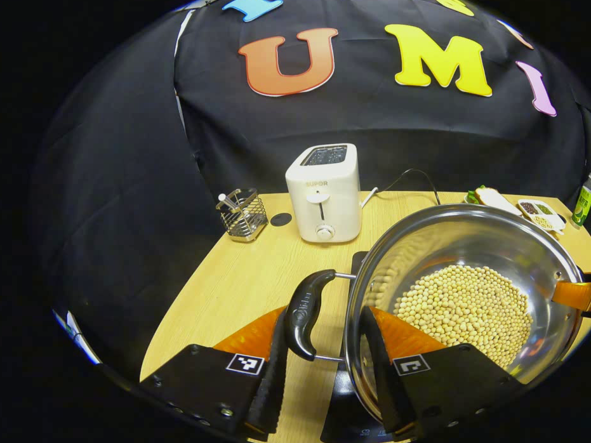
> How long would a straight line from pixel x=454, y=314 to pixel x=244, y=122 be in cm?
67.6 centimeters
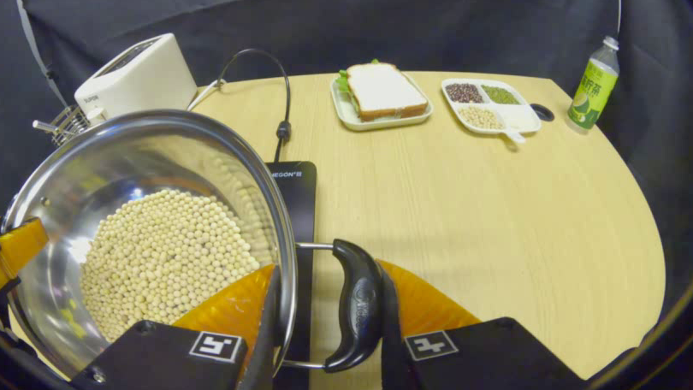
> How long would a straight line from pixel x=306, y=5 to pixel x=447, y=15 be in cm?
31.9 centimeters
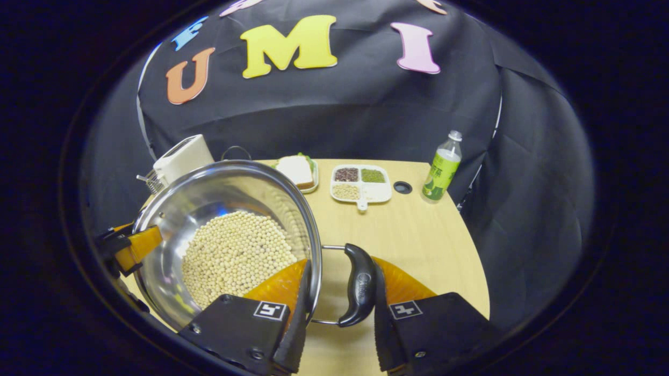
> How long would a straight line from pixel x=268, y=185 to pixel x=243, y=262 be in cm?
11.0 centimeters
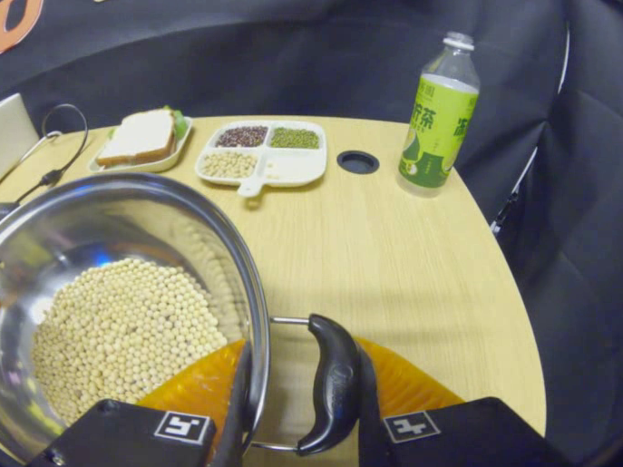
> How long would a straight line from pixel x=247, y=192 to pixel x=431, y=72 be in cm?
22.8 centimeters
